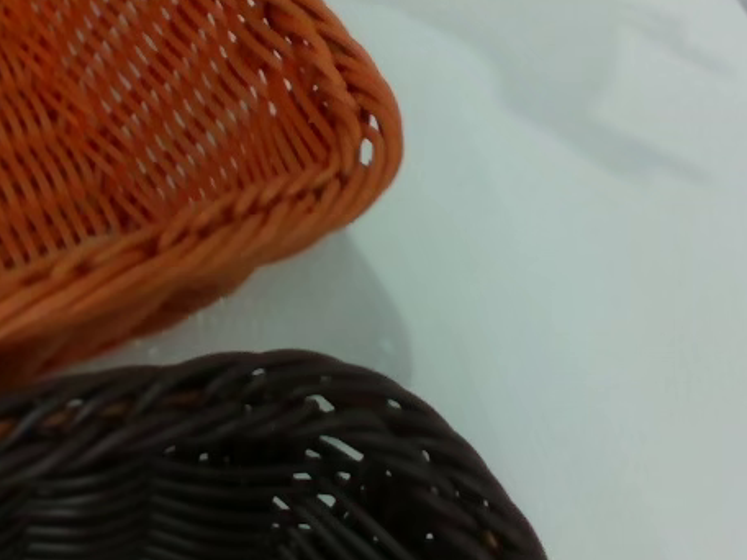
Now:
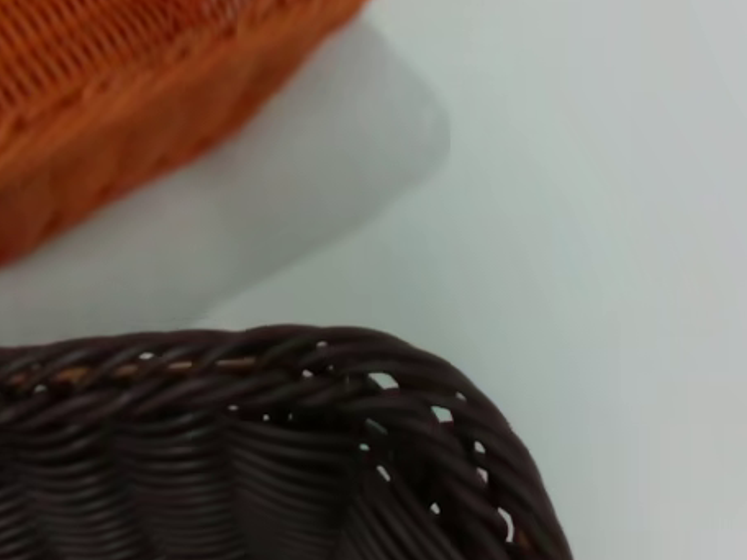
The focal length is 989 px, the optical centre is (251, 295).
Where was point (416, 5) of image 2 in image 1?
[392, 205]
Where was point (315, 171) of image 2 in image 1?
hidden
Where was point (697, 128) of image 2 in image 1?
[697, 410]
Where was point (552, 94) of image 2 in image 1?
[536, 340]
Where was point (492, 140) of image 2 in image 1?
[460, 387]
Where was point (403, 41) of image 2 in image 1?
[372, 246]
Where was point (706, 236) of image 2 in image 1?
[700, 554]
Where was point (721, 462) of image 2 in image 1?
out of view
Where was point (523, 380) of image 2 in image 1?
out of view
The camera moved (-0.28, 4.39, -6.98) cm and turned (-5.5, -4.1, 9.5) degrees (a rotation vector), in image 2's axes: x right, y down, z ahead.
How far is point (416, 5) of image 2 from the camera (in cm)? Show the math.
Same point in image 1: (392, 205)
Lens distortion: small
With the camera's turn undone = (392, 205) rotated by (5.5, 4.1, -9.5) degrees = (442, 78)
Shift in y = 78 - 5 = 73 px
Pixels from centre = 78 - 295 = -217 px
Depth = (focal length * move down - pixels from centre * move ahead) / shift = (989 * 4.39 - (-217) * (-6.98)) / 73 = (4341.71 - 1514.66) / 73 = 2827.05 / 73 = 38.7 cm
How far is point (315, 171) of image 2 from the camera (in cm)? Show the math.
Same point in image 1: hidden, so can't triangulate
Depth by eye ≈ 35.0 cm
